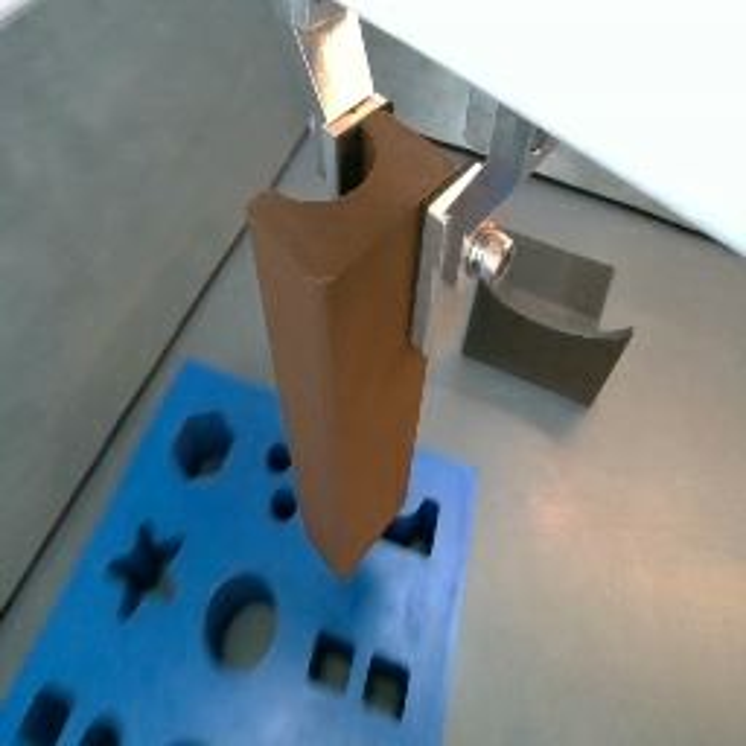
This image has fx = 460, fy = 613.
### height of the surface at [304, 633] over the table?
4.9 cm

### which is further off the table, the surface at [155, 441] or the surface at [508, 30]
The surface at [508, 30]

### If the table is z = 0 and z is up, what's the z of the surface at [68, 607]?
4.9 cm

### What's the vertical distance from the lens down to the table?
32.8 cm

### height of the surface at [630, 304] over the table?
0.0 cm

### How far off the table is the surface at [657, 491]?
0.0 cm

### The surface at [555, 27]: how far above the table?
29.8 cm

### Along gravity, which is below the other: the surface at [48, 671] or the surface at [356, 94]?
The surface at [48, 671]

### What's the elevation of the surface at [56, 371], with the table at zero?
5.2 cm

